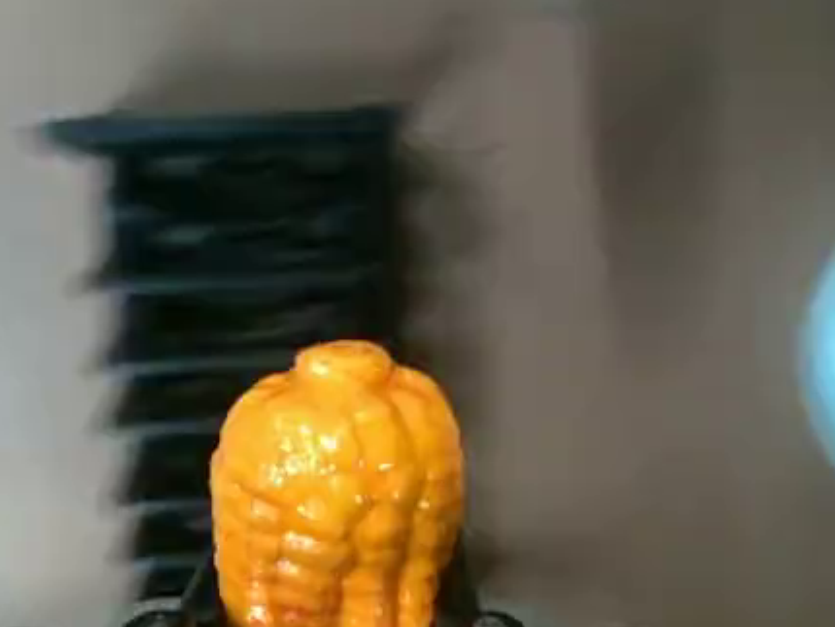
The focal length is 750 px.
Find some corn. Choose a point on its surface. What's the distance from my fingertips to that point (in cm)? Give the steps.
Where the fingertips would meet: at (343, 559), depth ≈ 15.6 cm
Corn: at (336, 466), depth ≈ 11.1 cm
Forward = object depth - fingertip depth = 11.1 - 15.6 = -4.5 cm
Right of the fingertips ≈ 0.1 cm
Down from the fingertips ≈ -2.9 cm
Straight-line distance = √(forward² + right² + down²) = √((-4.5)² + 0.1² + (-2.9)²) = 5.4 cm
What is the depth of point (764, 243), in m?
0.353
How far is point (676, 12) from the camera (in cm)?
32.4
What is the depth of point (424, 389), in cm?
12.5
